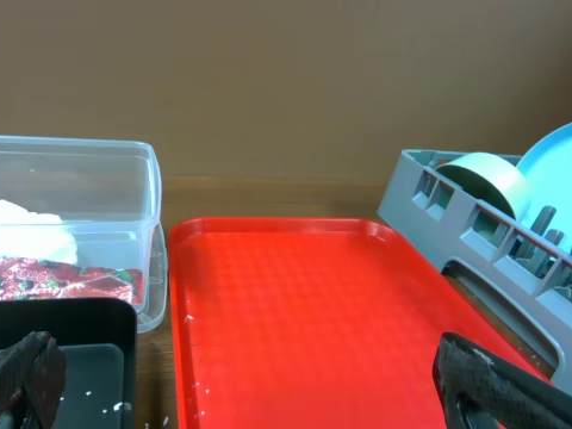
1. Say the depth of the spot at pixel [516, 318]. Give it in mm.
approximately 409 mm
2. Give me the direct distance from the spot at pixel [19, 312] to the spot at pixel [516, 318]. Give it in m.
approximately 0.452 m
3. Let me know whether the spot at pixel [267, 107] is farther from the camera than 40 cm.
yes
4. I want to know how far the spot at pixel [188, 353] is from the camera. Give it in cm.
approximately 30.6 cm
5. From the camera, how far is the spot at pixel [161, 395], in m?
approximately 0.272 m
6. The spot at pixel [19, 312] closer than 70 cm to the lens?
yes
